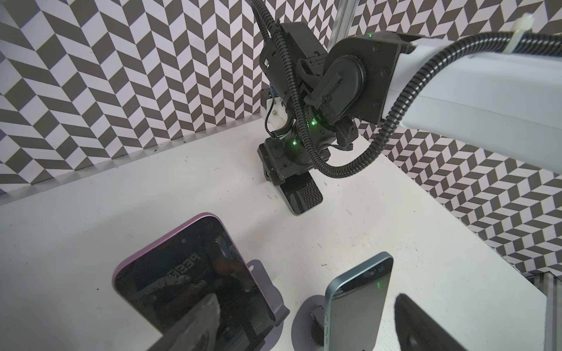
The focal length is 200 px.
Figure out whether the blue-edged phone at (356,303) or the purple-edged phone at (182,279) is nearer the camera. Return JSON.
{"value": "purple-edged phone"}
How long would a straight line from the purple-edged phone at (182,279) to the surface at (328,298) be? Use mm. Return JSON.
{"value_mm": 110}
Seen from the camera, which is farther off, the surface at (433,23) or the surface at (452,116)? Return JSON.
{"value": "surface at (433,23)"}
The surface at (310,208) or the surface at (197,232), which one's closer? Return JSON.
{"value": "surface at (197,232)"}
